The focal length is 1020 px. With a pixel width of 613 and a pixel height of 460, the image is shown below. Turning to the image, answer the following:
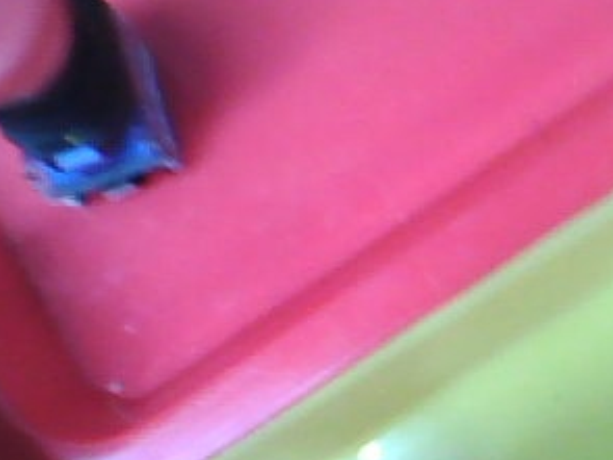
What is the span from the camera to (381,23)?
0.245 m

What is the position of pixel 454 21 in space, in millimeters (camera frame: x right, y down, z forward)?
(34, -48, 242)

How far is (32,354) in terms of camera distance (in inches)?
8.97

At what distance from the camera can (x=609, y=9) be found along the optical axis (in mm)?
236

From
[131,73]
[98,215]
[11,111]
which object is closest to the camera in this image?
[11,111]

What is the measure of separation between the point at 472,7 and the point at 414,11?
1.3cm

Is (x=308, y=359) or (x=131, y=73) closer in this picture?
(x=308, y=359)

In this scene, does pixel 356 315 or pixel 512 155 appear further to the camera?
pixel 512 155

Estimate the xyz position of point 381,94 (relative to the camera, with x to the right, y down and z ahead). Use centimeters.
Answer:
(1.7, -3.1, 24.2)

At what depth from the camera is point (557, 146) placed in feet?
0.666

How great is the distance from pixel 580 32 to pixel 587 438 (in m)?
0.090

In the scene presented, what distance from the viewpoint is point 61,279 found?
247mm

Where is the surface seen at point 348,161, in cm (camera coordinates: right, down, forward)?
(1.0, -1.6, 24.0)

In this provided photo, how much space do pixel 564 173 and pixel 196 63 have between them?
9.7 centimetres

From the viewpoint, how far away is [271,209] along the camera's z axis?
24.1 cm

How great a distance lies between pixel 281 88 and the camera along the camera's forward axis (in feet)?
0.810

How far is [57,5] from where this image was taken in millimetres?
178

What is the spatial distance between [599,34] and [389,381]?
0.092 m

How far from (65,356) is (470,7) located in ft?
0.408

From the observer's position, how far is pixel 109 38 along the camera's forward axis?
0.214 meters

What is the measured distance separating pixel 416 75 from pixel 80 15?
0.081 metres

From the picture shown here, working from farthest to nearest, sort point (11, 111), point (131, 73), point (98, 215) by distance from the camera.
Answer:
point (98, 215) > point (131, 73) > point (11, 111)
